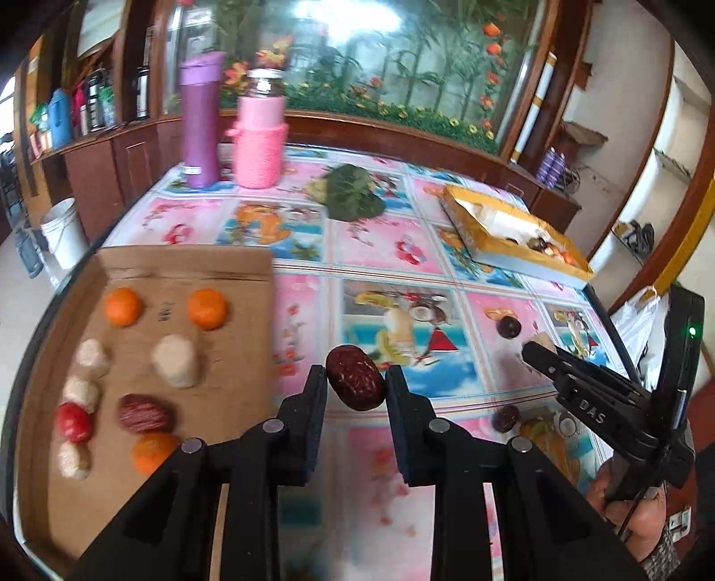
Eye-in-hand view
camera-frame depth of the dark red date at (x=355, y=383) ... 4.6 in
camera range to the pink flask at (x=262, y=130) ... 12.2 in
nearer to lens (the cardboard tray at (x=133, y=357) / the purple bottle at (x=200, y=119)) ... The cardboard tray
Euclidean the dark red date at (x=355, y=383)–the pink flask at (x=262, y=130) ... 14.1 in
